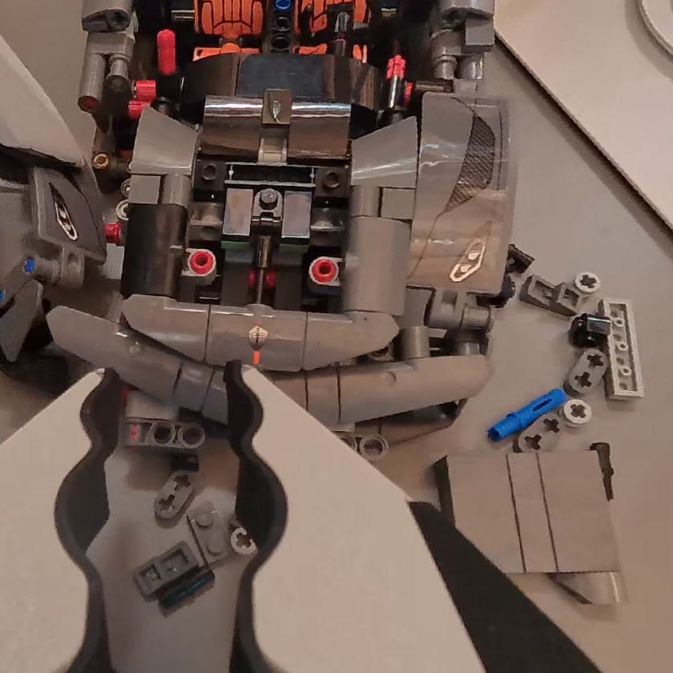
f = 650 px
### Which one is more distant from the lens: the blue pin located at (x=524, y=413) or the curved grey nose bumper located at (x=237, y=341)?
The blue pin sits farther back.

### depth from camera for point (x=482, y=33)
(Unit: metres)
Estimated at 0.217 m.

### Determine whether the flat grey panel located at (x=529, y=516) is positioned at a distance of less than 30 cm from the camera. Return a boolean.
True

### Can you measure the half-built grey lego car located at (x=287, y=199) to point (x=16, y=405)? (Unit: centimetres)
Roughly 10.0 cm in a straight line.

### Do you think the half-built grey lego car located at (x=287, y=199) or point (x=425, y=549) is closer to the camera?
The nearer one is point (x=425, y=549).

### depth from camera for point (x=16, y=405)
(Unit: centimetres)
Approximately 18.1 cm.

